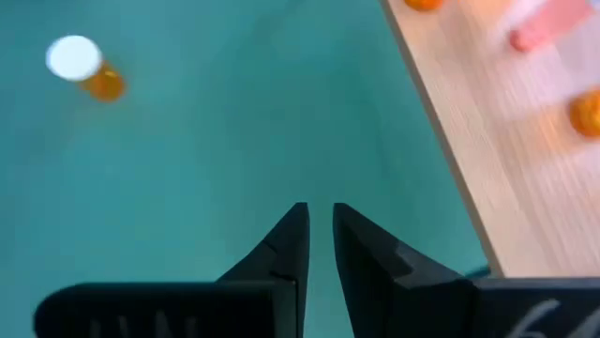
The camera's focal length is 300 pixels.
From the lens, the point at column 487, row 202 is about 8 inches away.
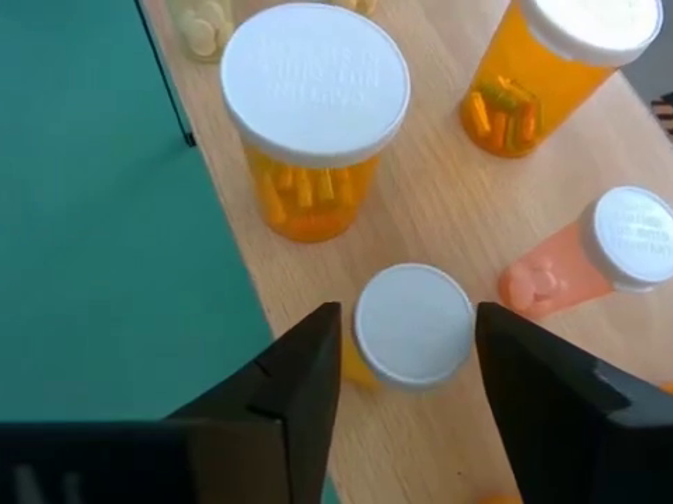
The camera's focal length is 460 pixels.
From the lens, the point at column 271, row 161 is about 4 inches away.
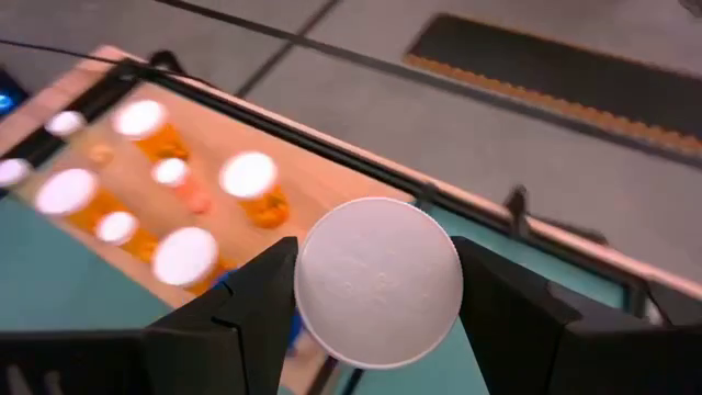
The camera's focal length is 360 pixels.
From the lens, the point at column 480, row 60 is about 70 inches away.
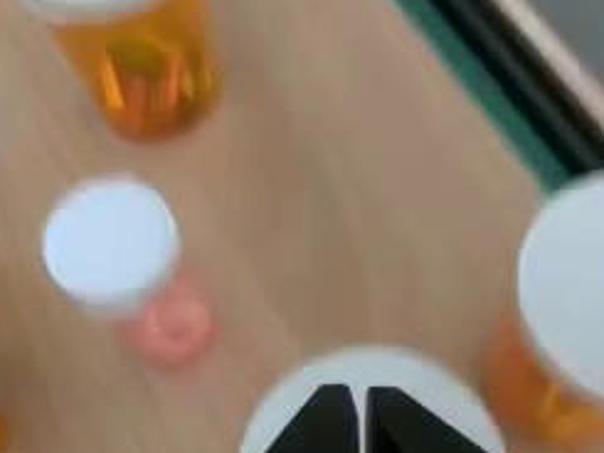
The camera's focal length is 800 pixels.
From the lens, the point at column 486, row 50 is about 16 inches away.
